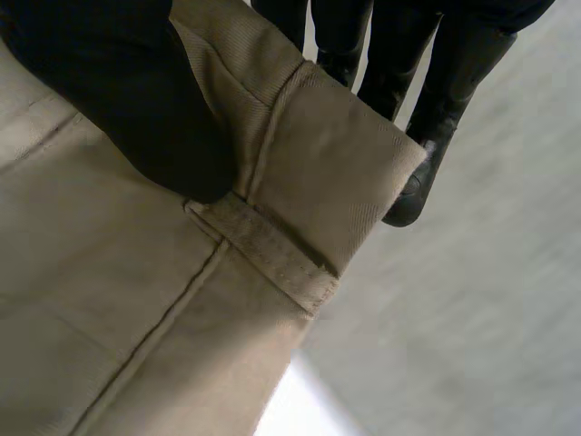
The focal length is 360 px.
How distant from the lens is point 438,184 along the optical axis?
20.24 inches

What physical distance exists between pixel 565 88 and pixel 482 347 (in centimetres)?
36.3

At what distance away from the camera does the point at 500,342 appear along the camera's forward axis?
0.477 metres

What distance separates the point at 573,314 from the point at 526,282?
6.3 centimetres

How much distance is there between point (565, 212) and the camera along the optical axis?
46.2 cm

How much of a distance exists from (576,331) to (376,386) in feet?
0.882

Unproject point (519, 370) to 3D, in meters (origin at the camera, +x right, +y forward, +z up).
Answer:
(0.307, 0.468, -0.205)

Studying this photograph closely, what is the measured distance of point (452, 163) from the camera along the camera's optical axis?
0.510m

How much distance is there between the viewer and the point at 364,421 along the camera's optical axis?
1.731ft

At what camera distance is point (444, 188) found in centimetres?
51.2

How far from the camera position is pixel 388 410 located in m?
0.518

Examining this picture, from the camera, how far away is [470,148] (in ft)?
1.651

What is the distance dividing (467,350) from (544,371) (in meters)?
0.092

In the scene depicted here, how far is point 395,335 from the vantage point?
0.521m

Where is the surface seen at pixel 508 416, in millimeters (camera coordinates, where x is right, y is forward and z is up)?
(293, 469, -267)

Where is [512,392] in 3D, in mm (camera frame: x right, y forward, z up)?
(298, 469, -236)

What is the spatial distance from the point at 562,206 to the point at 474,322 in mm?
191

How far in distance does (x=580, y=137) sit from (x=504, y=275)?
0.204 meters
